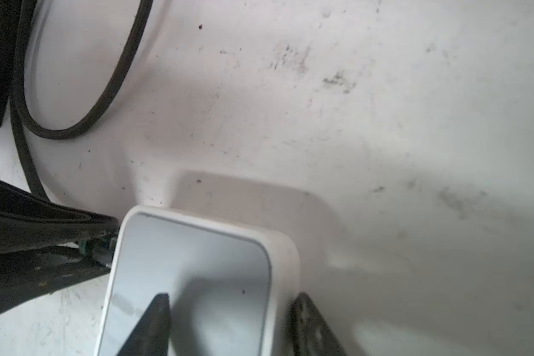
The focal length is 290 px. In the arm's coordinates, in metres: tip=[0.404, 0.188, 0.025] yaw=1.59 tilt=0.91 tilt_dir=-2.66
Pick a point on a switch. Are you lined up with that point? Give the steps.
Switch: at (194, 269)
Going straight down, the gripper lands at: (228, 309)
Error right in the picture ≈ -0.008 m
Error up in the picture ≈ 0.012 m
Picture right, in the arm's axes = (cos(yaw), sin(yaw)) = (cos(1.59), sin(1.59)) = (-0.019, 1.000)
Picture up, in the arm's axes = (-sin(yaw), cos(yaw)) = (-1.000, -0.019)
Move = error right × picture right + error up × picture up = -0.008 × (-0.019, 1.000) + 0.012 × (-1.000, -0.019) = (-0.012, -0.008) m
Goal = tip + move = (0.404, 0.188) + (-0.012, -0.008) = (0.392, 0.180) m
Length of the move = √((-0.012)² + (-0.008)²) = 0.014 m
Lined up (within 0.02 m)? 0.014 < 0.02, so yes
